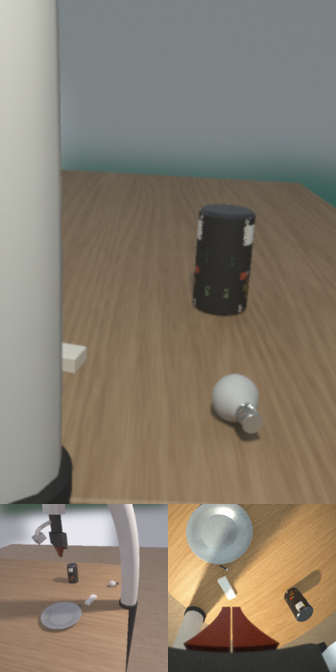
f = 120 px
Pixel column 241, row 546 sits 31 centimeters from the camera.
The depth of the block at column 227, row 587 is 37 centimeters.
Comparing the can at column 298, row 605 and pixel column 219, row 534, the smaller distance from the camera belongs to pixel column 219, row 534.
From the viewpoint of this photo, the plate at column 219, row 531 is 29 centimeters away.
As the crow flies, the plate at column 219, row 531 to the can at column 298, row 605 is 32 centimeters.
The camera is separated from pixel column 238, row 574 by 37 centimeters.
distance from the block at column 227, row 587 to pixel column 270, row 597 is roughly 17 centimeters
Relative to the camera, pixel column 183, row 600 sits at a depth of 39 centimeters.
